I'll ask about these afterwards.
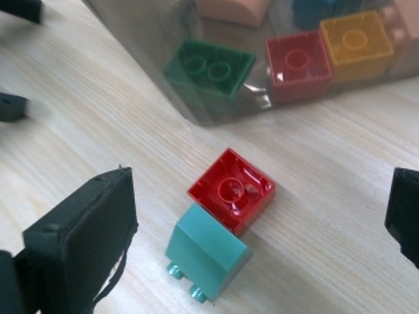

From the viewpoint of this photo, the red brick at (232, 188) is 149 mm away.
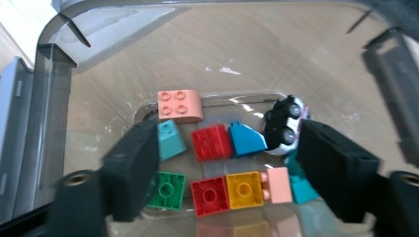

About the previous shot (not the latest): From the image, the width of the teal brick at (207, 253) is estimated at 33 mm.
